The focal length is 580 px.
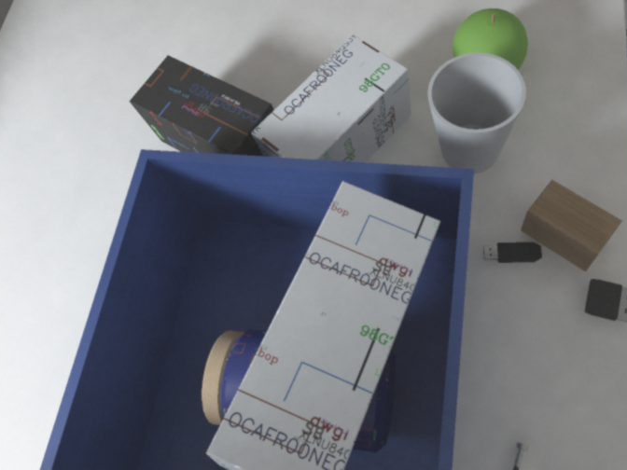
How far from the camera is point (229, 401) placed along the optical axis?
0.423m

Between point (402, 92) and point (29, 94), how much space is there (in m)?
0.433

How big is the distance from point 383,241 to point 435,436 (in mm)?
178

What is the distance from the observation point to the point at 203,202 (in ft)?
1.745

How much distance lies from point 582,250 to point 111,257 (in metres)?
0.365

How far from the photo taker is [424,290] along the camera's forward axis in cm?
50.1

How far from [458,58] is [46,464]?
16.91 inches

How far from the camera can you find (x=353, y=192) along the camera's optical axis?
39.8cm

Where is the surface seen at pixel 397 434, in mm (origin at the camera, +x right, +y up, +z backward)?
(67, -159, -460)

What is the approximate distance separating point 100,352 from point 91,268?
0.172 meters

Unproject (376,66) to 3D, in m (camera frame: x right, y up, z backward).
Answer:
(0.056, 0.151, -0.516)

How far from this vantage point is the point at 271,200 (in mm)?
500

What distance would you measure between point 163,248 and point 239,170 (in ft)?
0.340

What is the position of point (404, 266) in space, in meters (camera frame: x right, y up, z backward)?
(0.059, -0.020, -0.375)

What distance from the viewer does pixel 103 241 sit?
1.928 ft

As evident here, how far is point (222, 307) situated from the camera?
1.746 feet

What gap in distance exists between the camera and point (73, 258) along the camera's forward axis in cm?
58.6

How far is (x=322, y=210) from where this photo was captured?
502 mm
